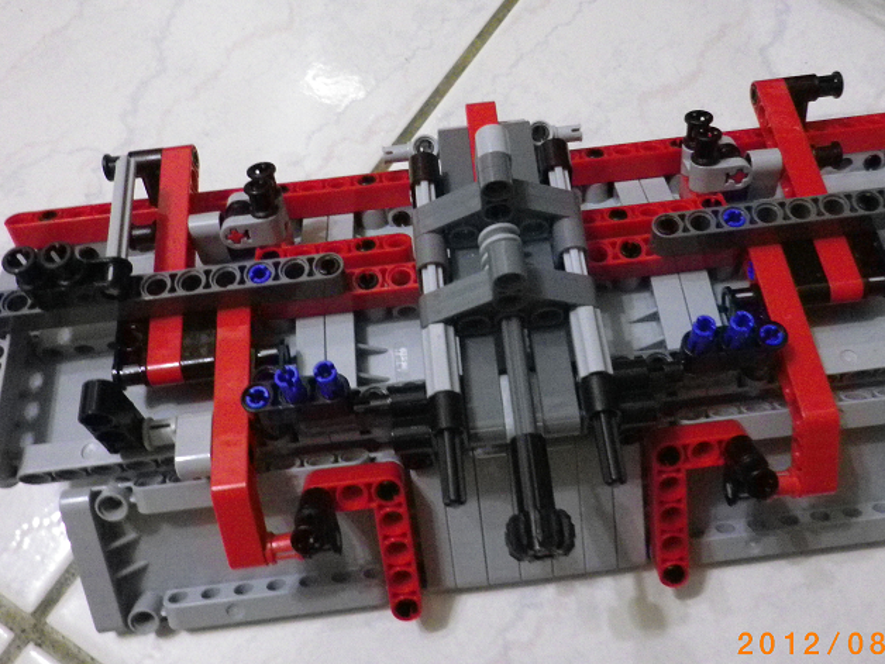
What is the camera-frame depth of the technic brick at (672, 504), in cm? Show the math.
Opposite edges: (728, 419), (664, 585)
Actual size across the line of sight ≈ 4.2 cm
Apparent size = √((728 − 664)² + (585 − 419)²) = 178 px
Focal length ≈ 910 px
Depth = focal length × actual size ÷ apparent size = 910 × 4.2 ÷ 178 = 21.5 cm
